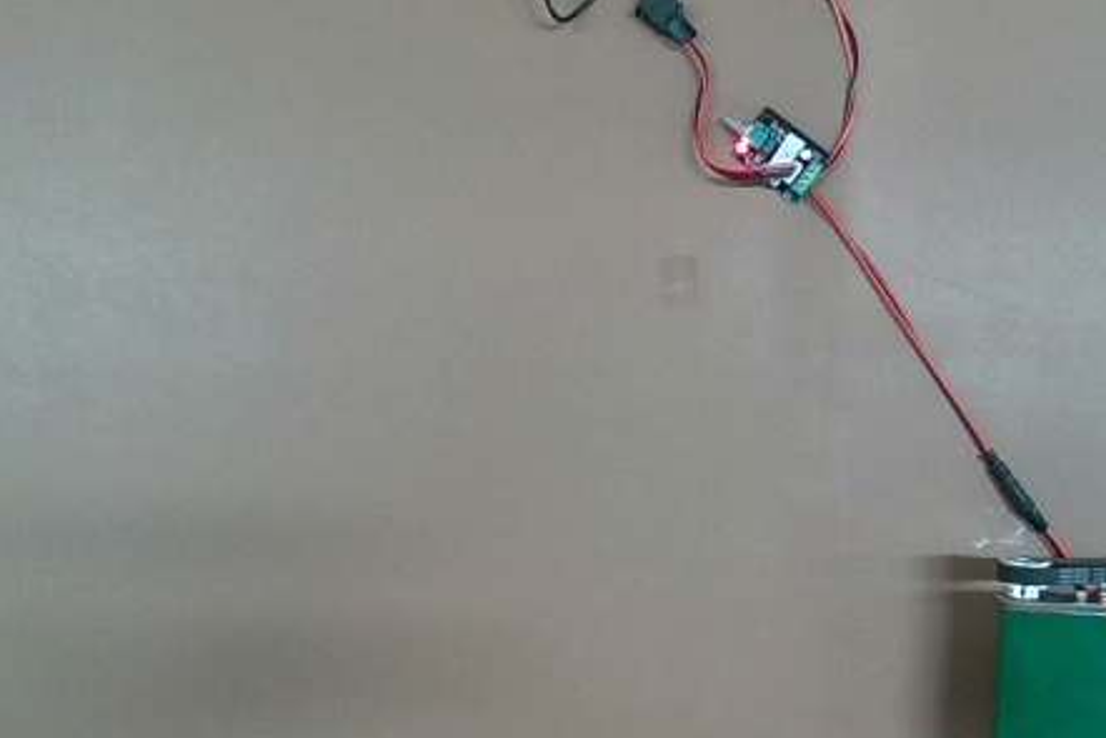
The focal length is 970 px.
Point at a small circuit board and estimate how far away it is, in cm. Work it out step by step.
Pixel: (764, 143)
Endpoints: (737, 118), (814, 182)
Size in the image = sqrt((814 - 737)^2 + (182 - 118)^2) = 100 px
True size ≈ 6.0 cm
Distance from the camera = focal length * true size / size in the image = 970 * 6.0 / 100 = 58.2 cm
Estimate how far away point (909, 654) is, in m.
0.601
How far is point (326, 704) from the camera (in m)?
0.591
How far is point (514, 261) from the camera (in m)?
0.578
